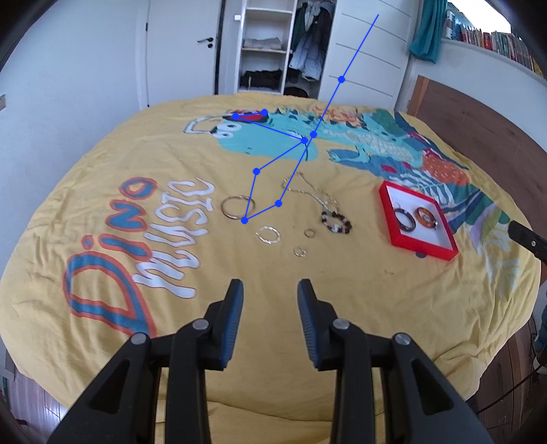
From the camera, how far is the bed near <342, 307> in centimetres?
29.4 cm
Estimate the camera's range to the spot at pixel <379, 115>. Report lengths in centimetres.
102.1 cm
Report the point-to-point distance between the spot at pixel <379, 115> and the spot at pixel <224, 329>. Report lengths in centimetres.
138.4 cm
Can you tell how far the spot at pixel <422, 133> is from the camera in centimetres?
85.1 cm
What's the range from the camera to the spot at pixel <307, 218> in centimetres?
41.9 cm
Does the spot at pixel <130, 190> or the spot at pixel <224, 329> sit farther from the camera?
the spot at pixel <130, 190>
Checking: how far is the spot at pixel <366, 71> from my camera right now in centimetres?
120.6 cm
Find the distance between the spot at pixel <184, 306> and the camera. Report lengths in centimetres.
25.8 cm
